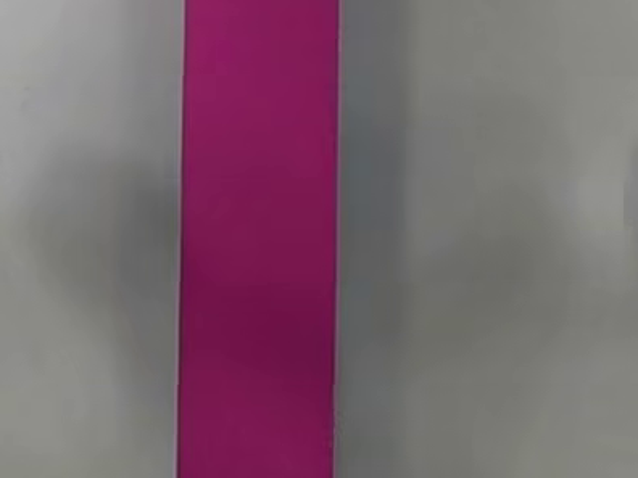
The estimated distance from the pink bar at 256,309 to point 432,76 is 4 cm.
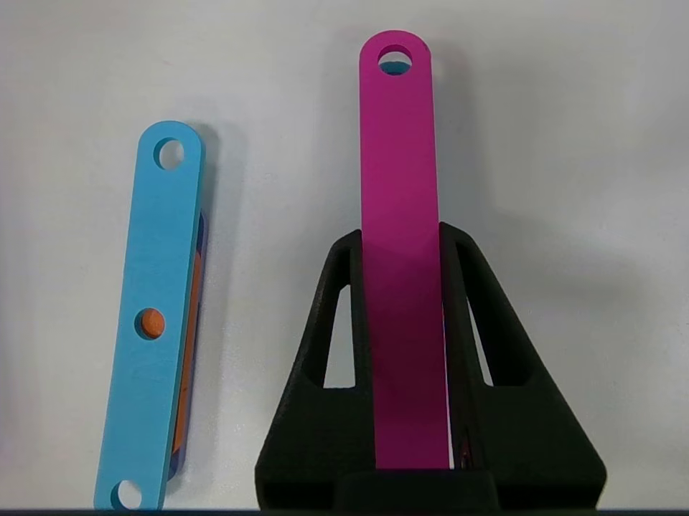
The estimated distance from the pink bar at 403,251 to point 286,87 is 7 cm.
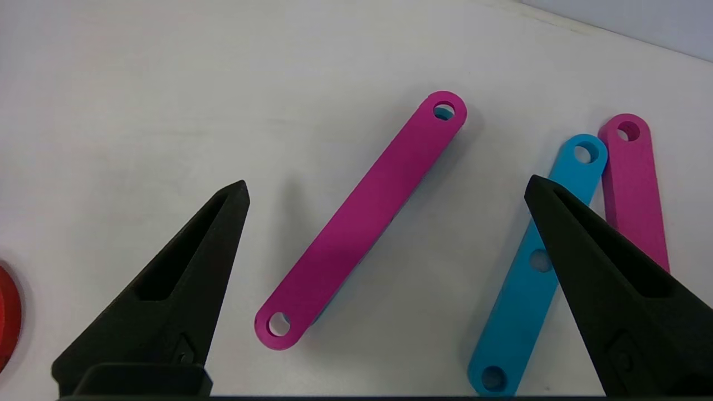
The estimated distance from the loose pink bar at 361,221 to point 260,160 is 6 cm.
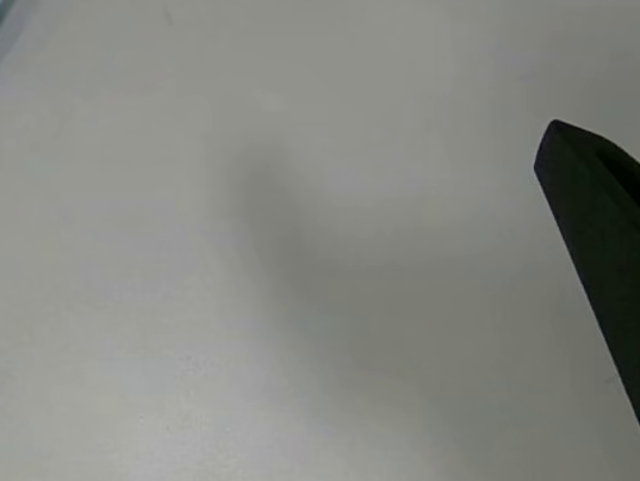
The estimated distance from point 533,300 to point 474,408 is 3 cm.
